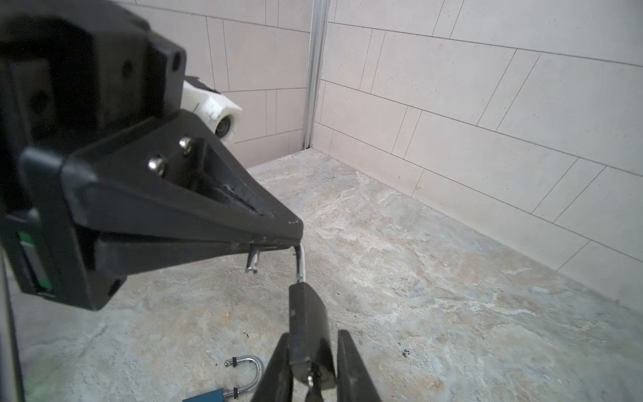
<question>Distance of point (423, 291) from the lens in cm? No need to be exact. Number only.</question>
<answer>38</answer>
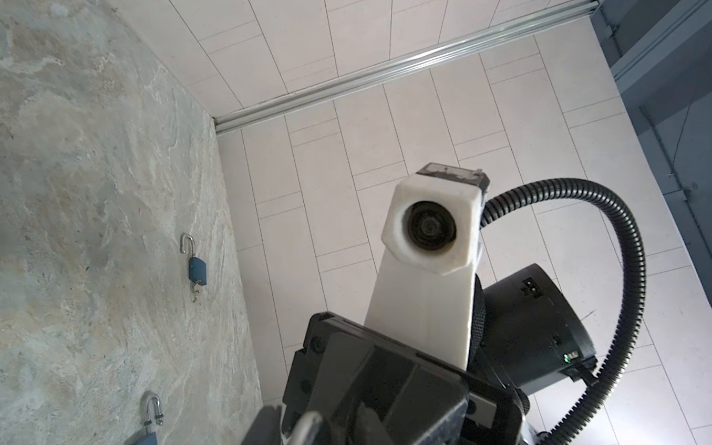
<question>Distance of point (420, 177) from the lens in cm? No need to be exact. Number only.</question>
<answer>15</answer>
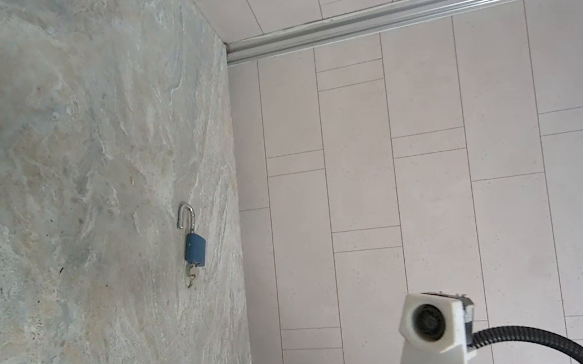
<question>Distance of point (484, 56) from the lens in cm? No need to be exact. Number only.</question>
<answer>74</answer>
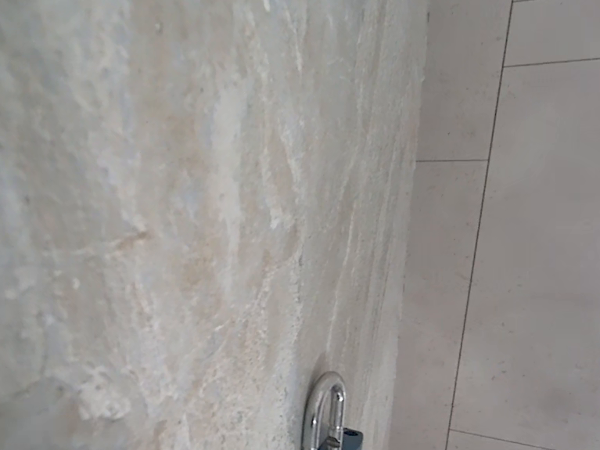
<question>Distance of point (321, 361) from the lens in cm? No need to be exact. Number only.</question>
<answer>22</answer>
